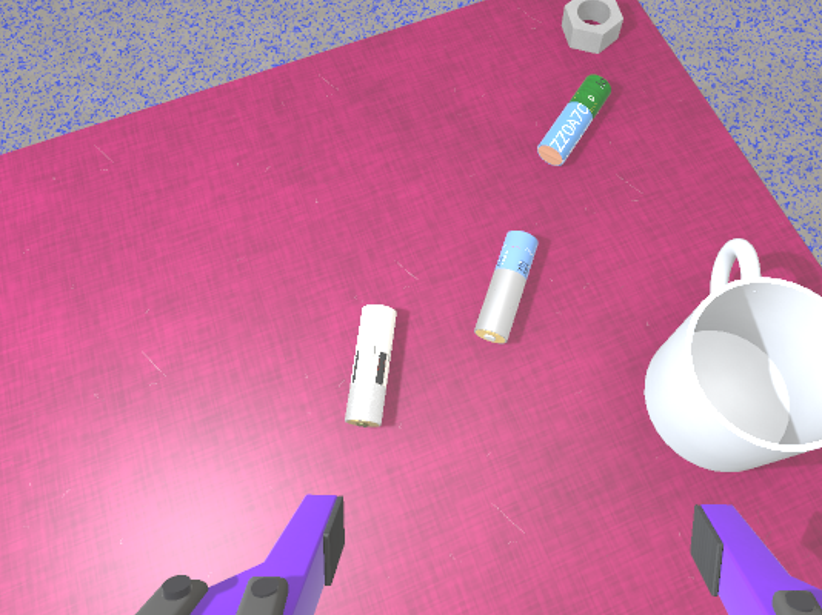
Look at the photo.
Input: Depth to the nut, please. No need to be exact. Don't use digits.
Output: Fifty centimetres.
Input: Depth to the spot at pixel x=465, y=426, please. No need to be exact. Don't use digits.
Output: Thirty-nine centimetres.
Input: Depth to the battery at x=574, y=120, please. No need to be exact. Don't use digits.
Output: Forty-five centimetres.
Input: Depth to the battery at x=371, y=366, please. No need to be exact. Don't use digits.
Output: Thirty-eight centimetres.
Input: Depth to the battery at x=507, y=286, please. No need to be exact. Don't use digits.
Output: Forty centimetres.
Input: Depth to the mug, please. No need to be exact. Don't use digits.
Output: Forty centimetres.
Input: How far sideways must you move the gripper to be aligned with the battery at x=371, y=366? No need to be exact. Don't use digits.
Output: Left: seven centimetres.
